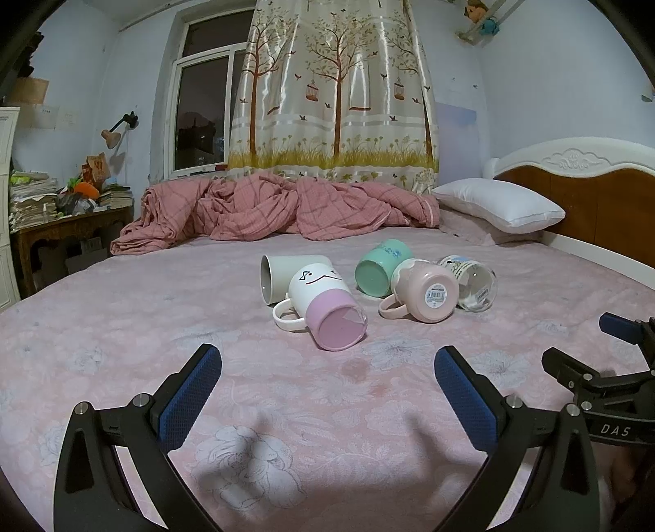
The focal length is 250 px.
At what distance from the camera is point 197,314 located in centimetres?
35.0

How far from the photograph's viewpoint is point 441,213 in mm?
1189

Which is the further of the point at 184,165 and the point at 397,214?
the point at 184,165

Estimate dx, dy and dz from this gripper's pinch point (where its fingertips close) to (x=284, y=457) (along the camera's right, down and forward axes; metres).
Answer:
(-0.027, 0.086, 0.000)

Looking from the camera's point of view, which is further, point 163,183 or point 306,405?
point 163,183

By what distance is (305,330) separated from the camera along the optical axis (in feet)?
1.04

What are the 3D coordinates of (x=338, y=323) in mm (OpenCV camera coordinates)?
(13, 54, 269)

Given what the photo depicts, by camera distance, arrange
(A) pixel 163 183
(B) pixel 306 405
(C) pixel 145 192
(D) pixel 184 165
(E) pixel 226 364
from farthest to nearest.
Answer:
(D) pixel 184 165, (A) pixel 163 183, (C) pixel 145 192, (E) pixel 226 364, (B) pixel 306 405

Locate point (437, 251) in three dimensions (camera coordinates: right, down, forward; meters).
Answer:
(0.344, -0.068, 0.728)

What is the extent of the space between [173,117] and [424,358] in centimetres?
197.3

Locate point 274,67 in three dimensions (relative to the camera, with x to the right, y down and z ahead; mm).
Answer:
(-298, -1190, 1067)

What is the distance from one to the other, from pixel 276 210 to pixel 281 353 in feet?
2.73

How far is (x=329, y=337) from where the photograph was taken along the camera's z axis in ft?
0.89

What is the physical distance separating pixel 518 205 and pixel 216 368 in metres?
1.03

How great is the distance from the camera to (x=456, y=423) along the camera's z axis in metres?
0.15

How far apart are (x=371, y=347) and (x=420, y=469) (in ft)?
0.55

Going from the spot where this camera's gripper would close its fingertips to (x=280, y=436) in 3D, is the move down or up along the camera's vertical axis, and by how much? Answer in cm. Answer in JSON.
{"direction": "down", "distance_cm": 8.1}

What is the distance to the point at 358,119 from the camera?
1.18 m

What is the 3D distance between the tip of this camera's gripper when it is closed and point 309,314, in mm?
152

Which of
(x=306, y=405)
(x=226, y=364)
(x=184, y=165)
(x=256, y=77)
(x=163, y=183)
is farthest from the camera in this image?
(x=184, y=165)

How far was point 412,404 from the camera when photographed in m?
0.18

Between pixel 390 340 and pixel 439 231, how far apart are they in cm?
99.4

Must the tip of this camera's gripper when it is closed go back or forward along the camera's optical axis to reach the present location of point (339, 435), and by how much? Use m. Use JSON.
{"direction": "forward", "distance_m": 0.022}

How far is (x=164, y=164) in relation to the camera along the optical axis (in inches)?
53.72

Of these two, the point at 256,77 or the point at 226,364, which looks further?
the point at 256,77

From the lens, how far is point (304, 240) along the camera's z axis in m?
0.95

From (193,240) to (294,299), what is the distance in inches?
35.15
